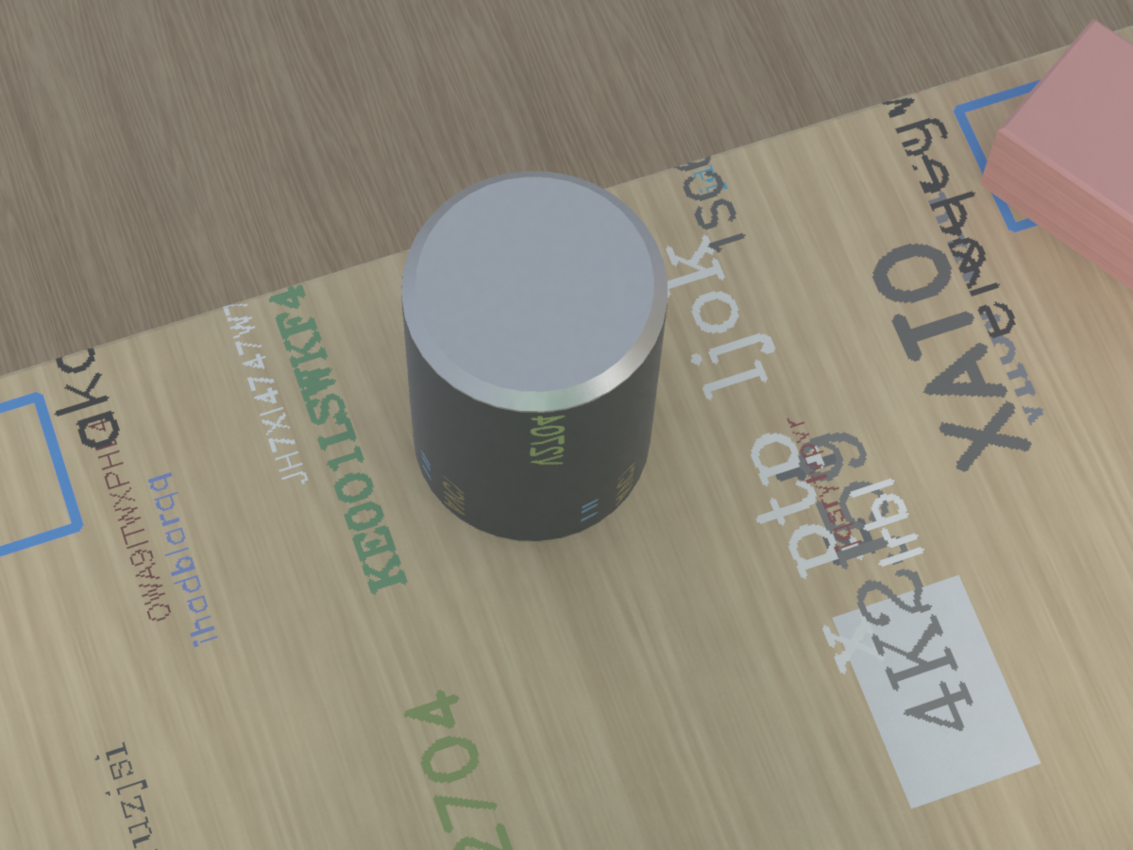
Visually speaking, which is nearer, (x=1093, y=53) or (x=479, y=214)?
(x=479, y=214)

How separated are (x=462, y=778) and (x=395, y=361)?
0.138 metres

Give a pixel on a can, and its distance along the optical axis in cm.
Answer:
[532, 352], 76.3 cm

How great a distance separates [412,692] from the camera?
0.839 metres

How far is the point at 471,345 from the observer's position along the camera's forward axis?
76.3 centimetres

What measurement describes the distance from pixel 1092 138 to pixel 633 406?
0.188m

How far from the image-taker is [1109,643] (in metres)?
0.850

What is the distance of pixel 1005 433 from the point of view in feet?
2.875

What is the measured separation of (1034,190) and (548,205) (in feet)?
0.618

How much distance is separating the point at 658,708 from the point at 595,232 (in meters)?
0.153

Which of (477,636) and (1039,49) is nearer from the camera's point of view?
(477,636)

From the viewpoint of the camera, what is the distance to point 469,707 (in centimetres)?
83.8

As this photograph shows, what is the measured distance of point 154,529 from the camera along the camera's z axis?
858 mm

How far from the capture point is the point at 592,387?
0.761 m

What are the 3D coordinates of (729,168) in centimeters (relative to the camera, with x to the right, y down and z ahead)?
(5.3, -8.4, 91.1)

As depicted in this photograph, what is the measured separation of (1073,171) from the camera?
868mm

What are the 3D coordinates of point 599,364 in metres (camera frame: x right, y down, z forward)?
(0.009, -0.017, 0.762)

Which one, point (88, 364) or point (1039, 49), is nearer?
point (88, 364)
